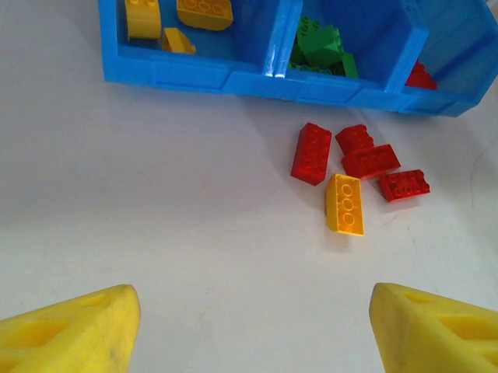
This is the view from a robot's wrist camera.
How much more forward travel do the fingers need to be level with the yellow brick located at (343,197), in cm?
21.3 centimetres
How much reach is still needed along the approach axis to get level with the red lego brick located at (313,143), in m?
0.248 metres
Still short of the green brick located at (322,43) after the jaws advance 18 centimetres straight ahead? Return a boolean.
true
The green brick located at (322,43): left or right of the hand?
right
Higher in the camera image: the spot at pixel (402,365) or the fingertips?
the fingertips
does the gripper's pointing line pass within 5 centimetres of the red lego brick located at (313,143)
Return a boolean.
false
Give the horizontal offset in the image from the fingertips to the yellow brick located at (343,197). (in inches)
right 3.7 inches
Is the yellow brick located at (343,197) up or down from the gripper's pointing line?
down
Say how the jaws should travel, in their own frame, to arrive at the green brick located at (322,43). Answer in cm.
right 8.3 centimetres, up 6.9 centimetres, forward 33.0 centimetres
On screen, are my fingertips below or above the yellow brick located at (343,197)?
below
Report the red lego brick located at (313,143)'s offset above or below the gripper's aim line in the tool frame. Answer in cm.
down 2.9 centimetres
